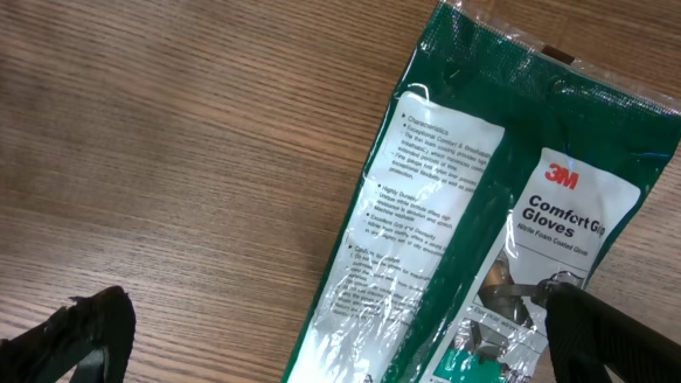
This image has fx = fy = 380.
Give me the side offset to the package, measured from the fingertips. (Unit: cm) Number only. Use signs: + is right.
=> 8.0
Tell me the up/down offset of the package relative to the end effector's line of sight in the wrist image. (Unit: cm) Number only. Positive means down.
=> -0.2
